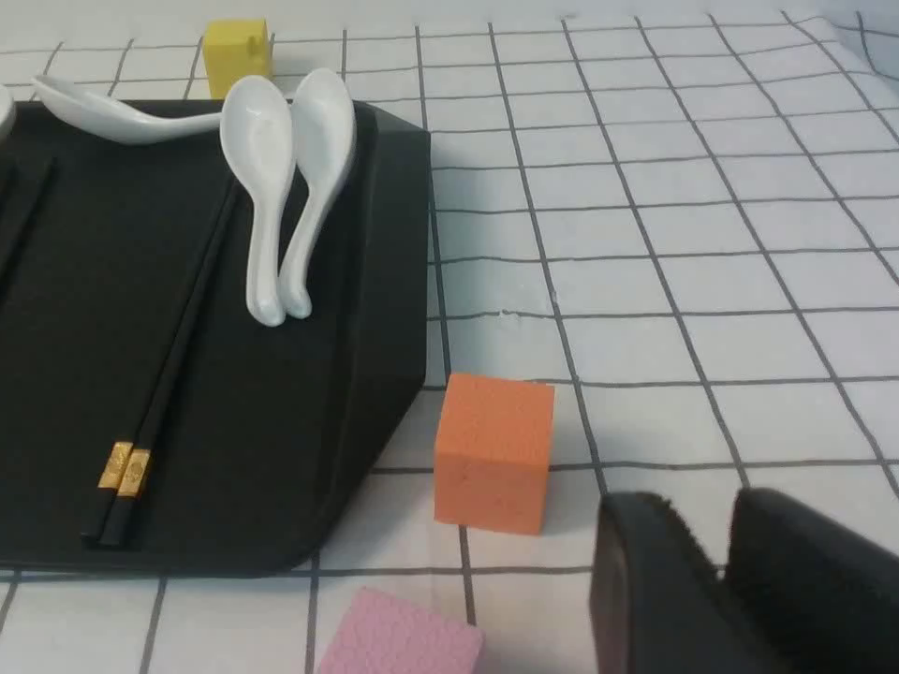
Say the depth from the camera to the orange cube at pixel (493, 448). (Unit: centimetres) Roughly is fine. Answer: Approximately 26 cm
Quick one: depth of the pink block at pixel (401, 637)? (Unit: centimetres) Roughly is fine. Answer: Approximately 23 cm
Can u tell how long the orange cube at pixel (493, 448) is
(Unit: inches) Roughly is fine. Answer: Approximately 2 in
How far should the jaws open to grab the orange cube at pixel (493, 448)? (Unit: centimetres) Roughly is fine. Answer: Approximately 3 cm
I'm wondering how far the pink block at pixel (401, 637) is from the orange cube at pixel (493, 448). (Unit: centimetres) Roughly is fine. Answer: Approximately 7 cm
